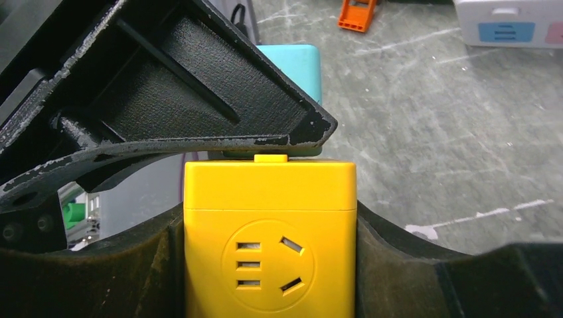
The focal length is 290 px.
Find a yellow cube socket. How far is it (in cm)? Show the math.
Position in the image: (270, 205)
Edges: (185, 236), (355, 236)
Size in the image = 355 - 185 = 170 px
Physical size ≈ 5.6 cm
Depth = focal length * physical size / size in the image = 290 * 5.6 / 170 = 9.6 cm
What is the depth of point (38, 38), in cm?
9.0
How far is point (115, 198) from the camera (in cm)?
60.1
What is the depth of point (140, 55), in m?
0.101
